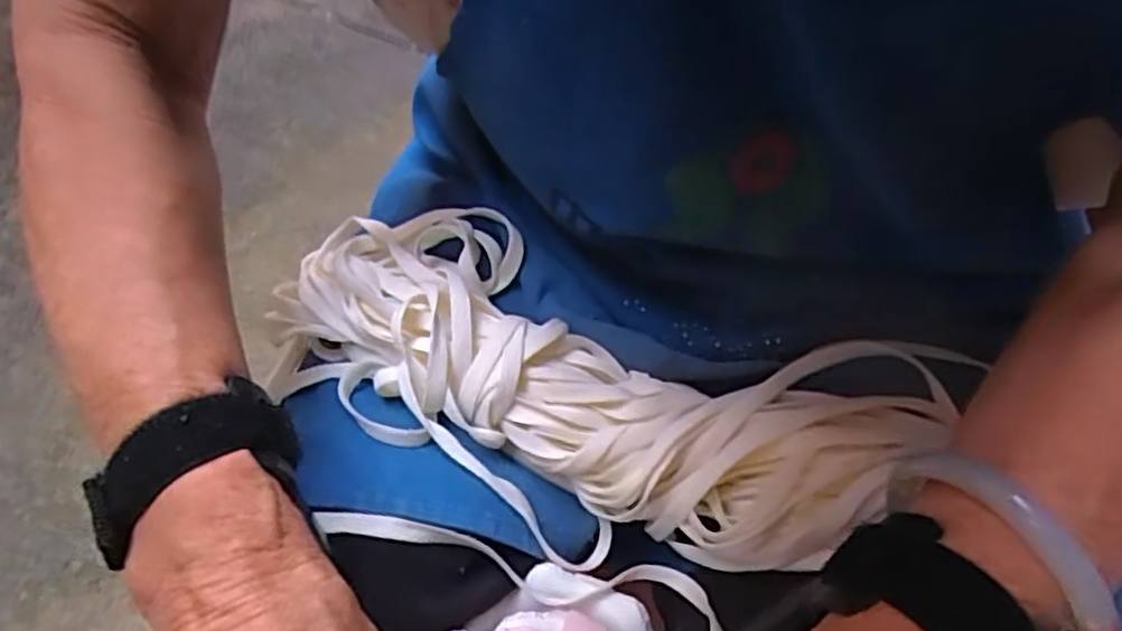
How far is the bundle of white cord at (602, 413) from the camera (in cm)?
33.8
